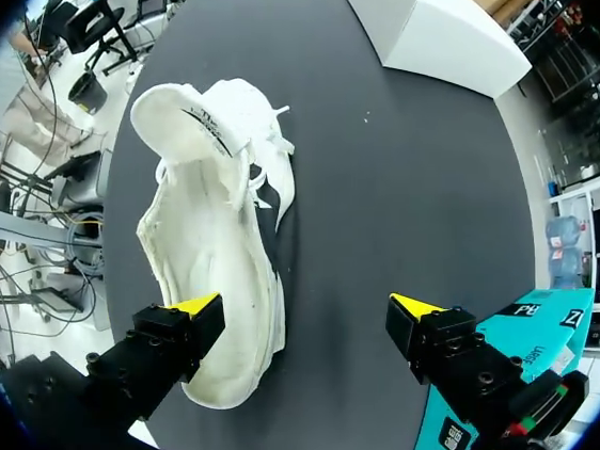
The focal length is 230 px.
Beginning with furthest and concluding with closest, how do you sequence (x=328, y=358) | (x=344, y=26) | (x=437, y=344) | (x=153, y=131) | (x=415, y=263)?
1. (x=344, y=26)
2. (x=415, y=263)
3. (x=328, y=358)
4. (x=153, y=131)
5. (x=437, y=344)

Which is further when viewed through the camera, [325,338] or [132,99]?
[132,99]

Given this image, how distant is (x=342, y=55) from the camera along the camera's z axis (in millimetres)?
271

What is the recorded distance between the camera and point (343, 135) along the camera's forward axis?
0.811 ft

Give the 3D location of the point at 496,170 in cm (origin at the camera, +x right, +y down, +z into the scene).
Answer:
(33.5, -9.1, 26.7)

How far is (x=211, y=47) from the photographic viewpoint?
0.260 m

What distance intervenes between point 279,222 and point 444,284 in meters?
0.212

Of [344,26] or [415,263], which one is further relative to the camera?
[344,26]

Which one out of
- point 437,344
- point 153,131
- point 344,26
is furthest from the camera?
point 344,26

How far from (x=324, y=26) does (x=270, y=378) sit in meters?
0.529

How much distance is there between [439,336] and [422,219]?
0.206 m

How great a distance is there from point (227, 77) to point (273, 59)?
0.236 feet

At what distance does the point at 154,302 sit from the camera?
0.670ft

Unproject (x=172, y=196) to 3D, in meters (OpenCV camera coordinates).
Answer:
(-0.081, -0.017, 0.126)

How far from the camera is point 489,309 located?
230 millimetres

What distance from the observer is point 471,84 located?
274 mm

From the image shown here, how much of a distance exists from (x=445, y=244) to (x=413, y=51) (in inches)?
11.14

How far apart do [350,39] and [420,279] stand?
386 mm

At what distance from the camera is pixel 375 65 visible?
274mm

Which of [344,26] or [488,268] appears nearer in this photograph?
[488,268]

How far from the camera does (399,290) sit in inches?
8.87

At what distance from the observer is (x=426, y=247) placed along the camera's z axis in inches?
9.25

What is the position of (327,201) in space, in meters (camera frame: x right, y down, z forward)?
(0.028, -0.025, 0.234)
